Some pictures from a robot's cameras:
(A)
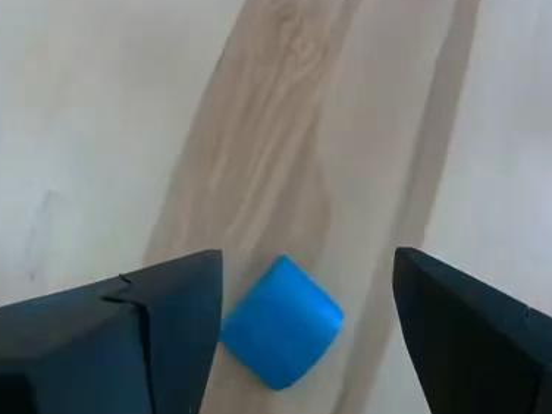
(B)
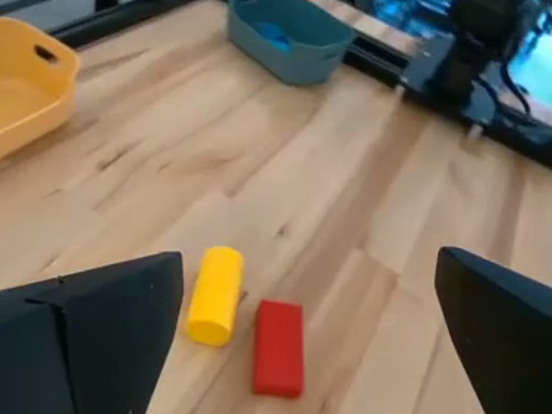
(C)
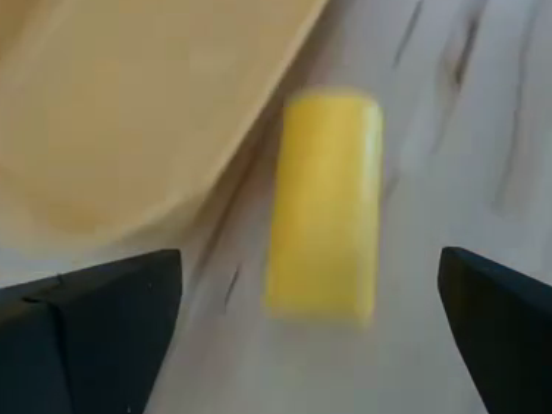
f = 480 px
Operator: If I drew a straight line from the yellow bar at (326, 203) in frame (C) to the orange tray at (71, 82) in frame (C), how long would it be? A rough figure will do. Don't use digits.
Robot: ten centimetres
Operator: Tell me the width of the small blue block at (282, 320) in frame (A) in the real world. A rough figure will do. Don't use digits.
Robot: four centimetres
